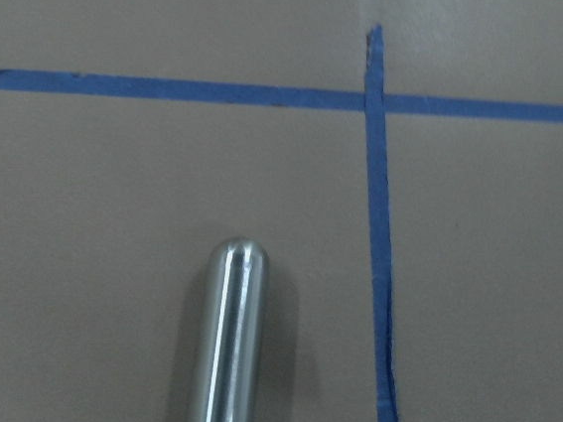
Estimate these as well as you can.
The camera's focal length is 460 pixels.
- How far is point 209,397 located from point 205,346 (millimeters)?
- ~19 mm
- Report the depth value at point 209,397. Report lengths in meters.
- ~0.17 m
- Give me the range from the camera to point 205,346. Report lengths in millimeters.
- ~178 mm
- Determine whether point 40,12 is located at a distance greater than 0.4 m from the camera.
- no
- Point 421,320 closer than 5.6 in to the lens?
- no
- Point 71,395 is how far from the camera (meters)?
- ~0.18 m
